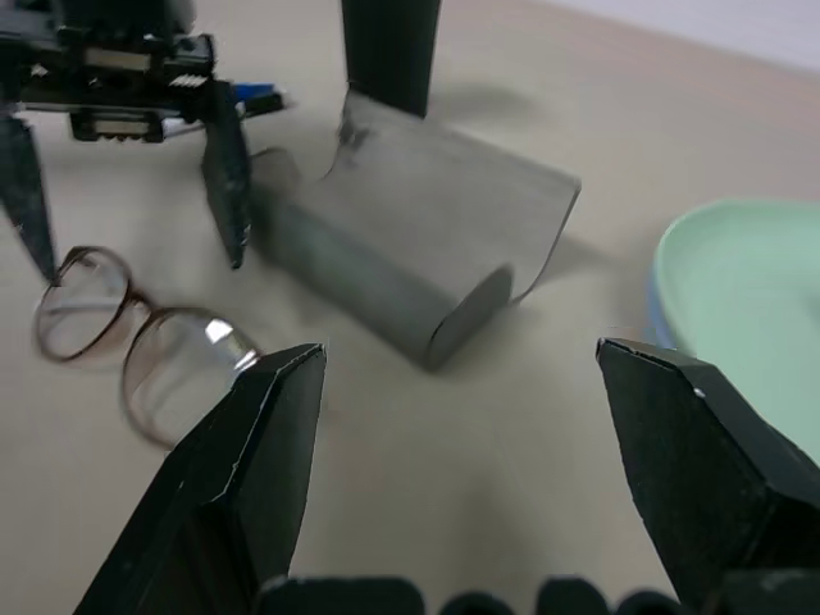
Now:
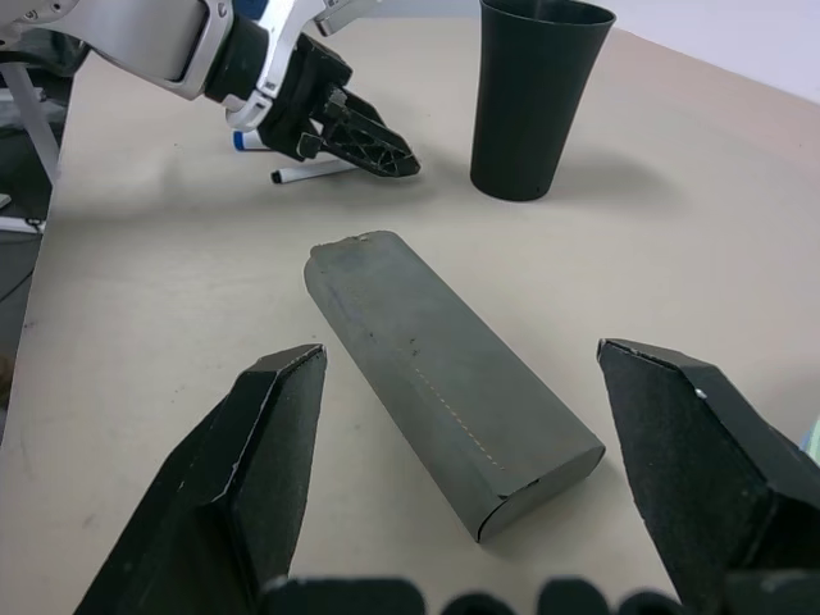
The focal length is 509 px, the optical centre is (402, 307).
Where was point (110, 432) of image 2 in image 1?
out of view
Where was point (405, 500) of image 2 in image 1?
hidden
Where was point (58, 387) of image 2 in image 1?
out of view
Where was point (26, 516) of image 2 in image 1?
out of view
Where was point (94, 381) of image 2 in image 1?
out of view
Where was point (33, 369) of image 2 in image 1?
out of view
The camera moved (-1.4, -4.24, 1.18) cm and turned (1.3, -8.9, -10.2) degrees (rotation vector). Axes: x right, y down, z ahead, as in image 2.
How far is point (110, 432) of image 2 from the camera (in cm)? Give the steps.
In image 1: out of view, so can't triangulate
Estimated depth ≈ 19.5 cm
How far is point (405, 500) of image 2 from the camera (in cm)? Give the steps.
In image 1: hidden, so can't triangulate
Estimated depth ≈ 18.2 cm
